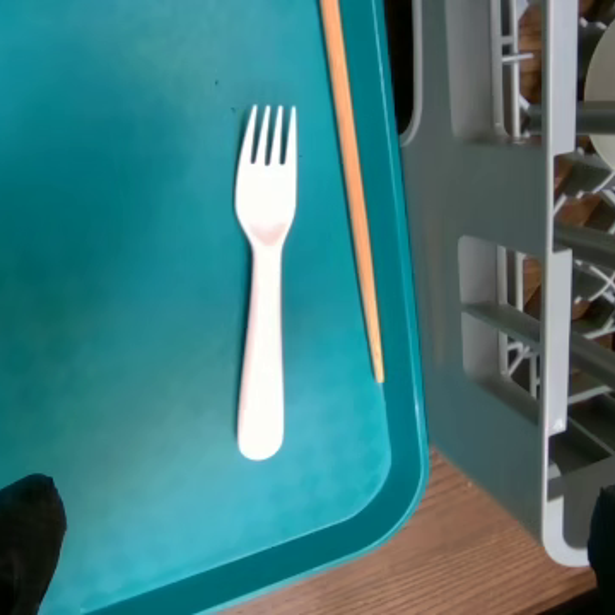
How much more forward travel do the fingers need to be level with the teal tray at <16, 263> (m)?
0.127 m

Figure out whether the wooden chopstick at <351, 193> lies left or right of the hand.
right

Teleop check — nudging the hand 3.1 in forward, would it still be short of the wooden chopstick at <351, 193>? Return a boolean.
true

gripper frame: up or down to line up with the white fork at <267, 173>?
up

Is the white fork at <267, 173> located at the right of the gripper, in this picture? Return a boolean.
false

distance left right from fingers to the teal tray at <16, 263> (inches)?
4.7 in to the left

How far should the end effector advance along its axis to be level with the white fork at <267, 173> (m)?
0.158 m

